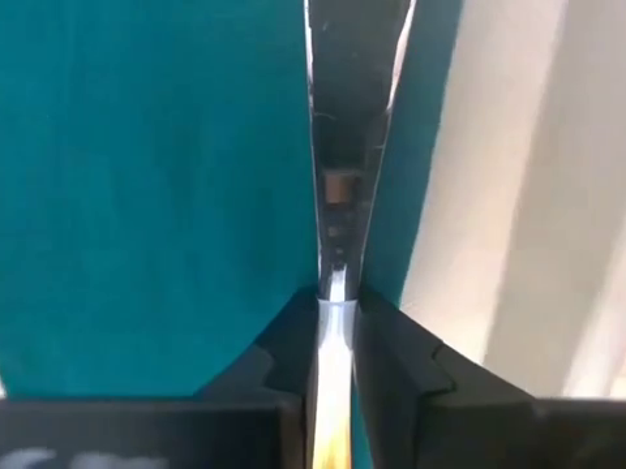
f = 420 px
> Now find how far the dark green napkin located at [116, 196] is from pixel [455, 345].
Close to 0.098m.
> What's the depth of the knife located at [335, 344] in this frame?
Somewhere near 0.106m.
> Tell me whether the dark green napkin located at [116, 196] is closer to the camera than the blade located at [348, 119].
nope
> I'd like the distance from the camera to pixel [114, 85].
About 0.098m.
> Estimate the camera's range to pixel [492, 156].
It's roughly 0.093m from the lens.
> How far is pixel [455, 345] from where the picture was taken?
Pixel [455, 345] sits about 0.113m away.
